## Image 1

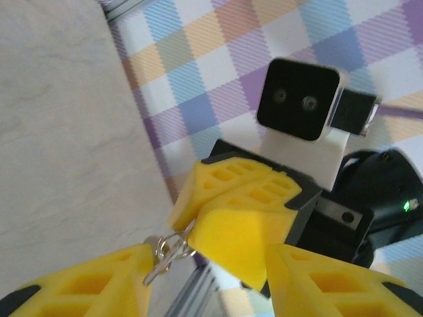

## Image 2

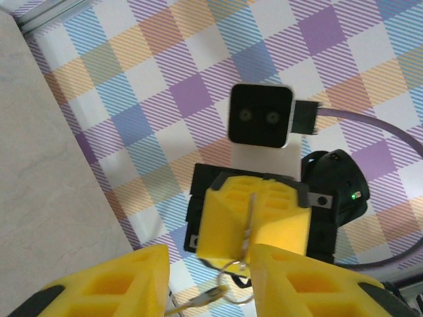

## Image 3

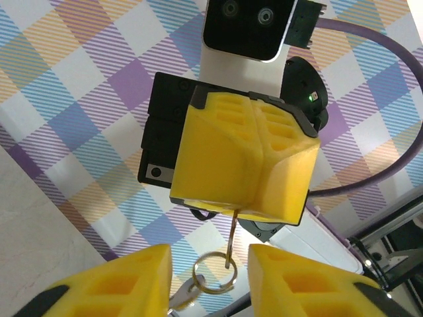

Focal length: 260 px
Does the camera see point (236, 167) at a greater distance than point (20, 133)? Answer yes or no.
No.

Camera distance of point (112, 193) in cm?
66.2

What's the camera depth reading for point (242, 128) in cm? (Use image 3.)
8.7

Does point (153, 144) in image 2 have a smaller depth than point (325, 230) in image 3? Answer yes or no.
No.

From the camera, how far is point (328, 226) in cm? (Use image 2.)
16.7

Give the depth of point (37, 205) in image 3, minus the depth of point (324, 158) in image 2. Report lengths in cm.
28.1

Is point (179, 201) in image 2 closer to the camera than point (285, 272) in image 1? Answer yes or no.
No.

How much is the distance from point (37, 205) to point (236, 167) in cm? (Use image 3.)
58.9

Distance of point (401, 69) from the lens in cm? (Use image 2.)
61.9

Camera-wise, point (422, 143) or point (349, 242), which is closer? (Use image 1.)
point (349, 242)

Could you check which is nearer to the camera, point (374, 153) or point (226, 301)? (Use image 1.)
point (374, 153)

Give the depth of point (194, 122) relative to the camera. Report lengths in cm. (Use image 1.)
68.6

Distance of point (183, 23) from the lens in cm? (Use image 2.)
64.3

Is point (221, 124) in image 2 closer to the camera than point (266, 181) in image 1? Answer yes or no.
No.

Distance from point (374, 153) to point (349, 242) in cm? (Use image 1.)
10.6

